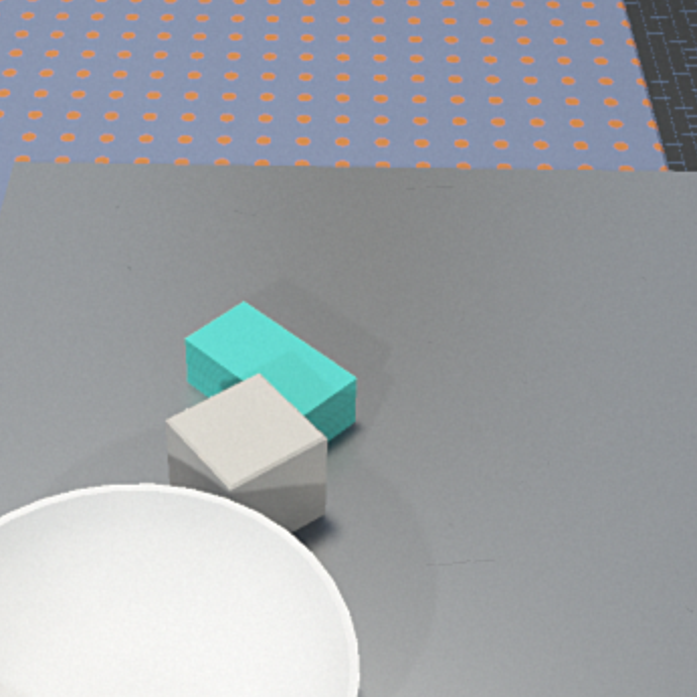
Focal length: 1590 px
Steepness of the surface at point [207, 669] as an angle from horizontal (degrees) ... 5
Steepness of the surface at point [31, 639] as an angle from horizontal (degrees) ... 36
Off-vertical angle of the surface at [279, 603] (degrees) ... 37
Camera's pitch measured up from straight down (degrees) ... 47
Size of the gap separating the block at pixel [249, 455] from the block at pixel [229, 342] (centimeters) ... 0.5
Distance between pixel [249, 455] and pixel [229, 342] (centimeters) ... 8.4
